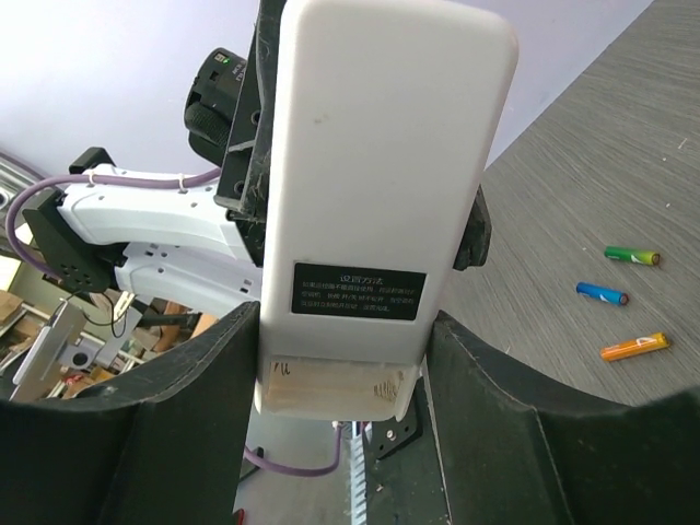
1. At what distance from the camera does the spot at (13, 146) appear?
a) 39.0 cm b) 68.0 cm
b
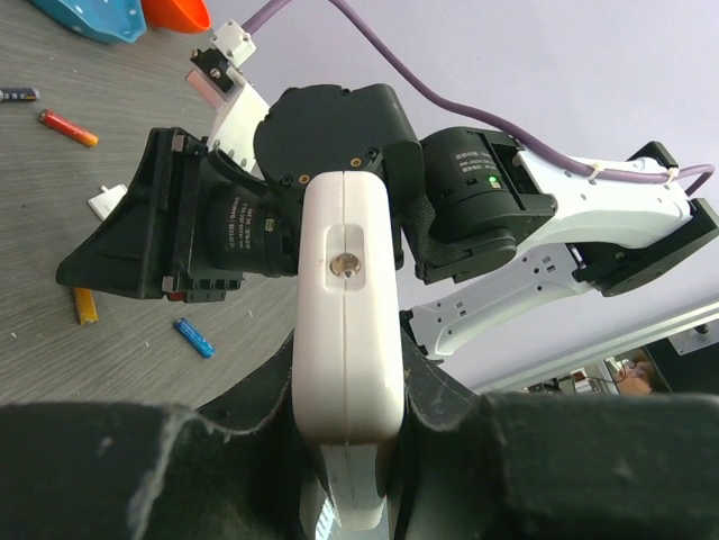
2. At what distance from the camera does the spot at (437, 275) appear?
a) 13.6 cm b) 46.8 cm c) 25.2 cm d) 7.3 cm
c
